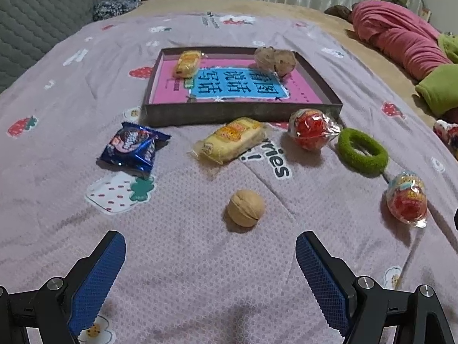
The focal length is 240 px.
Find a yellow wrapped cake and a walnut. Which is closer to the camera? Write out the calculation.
Yellow wrapped cake: pixel (189, 63), depth ≈ 41.1 cm
Walnut: pixel (245, 207), depth ≈ 20.4 cm
Compare the depths: 20.4 < 41.1
Closer: walnut
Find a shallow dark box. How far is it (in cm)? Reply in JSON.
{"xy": [239, 114], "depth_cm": 32.8}
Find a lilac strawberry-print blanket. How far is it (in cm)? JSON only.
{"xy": [25, 212], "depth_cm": 20.1}
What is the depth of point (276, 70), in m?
0.424
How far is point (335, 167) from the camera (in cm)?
26.2
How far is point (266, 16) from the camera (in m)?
0.823
